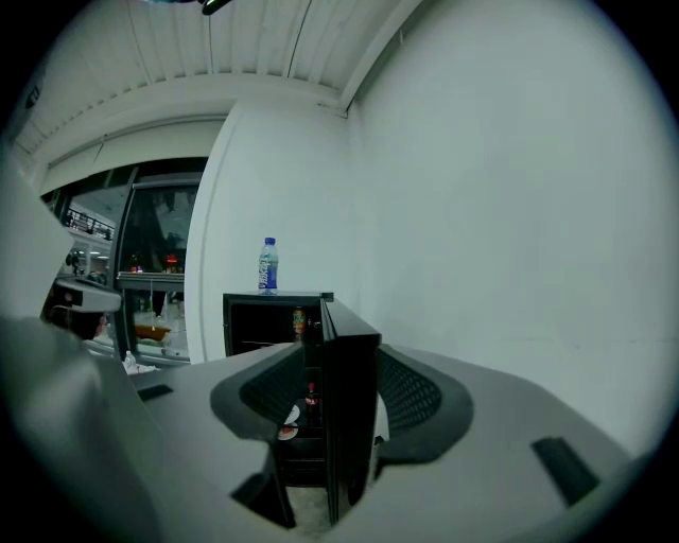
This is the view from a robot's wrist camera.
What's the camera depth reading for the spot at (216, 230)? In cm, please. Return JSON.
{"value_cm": 76.5}
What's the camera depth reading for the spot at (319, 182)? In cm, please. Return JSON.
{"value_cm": 101.6}
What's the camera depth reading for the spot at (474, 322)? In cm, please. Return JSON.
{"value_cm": 38.1}
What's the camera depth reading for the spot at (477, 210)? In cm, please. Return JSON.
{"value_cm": 37.9}
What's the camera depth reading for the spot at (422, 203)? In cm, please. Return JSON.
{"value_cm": 58.2}
